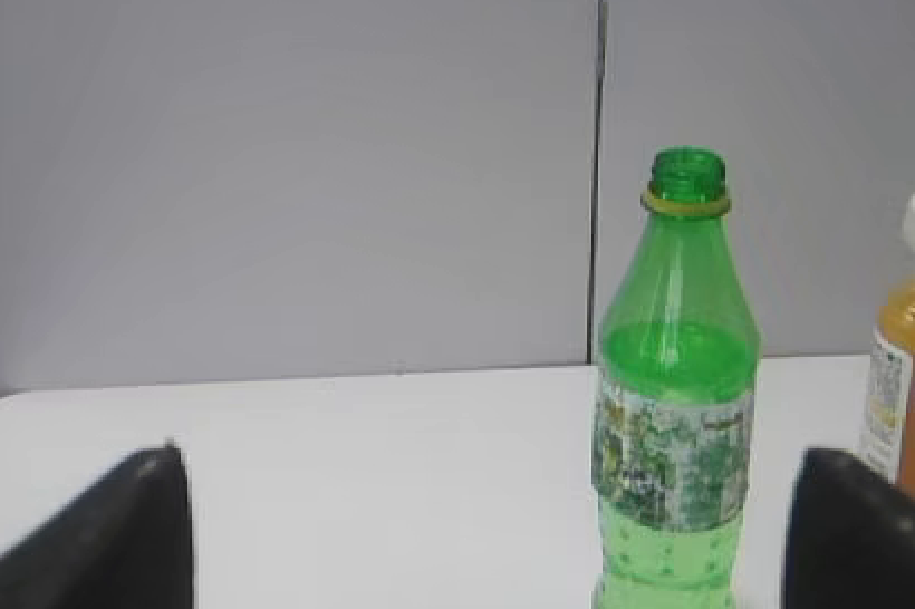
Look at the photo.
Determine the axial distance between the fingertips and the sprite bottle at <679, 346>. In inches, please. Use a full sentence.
Counting only the direction the gripper points, the sprite bottle at <679, 346> is ahead of the jaw tips by 9.8 in.
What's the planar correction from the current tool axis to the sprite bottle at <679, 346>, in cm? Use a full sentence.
To center the sprite bottle at <679, 346> on the tool axis, the gripper moves 7.2 cm right and 9.9 cm down.
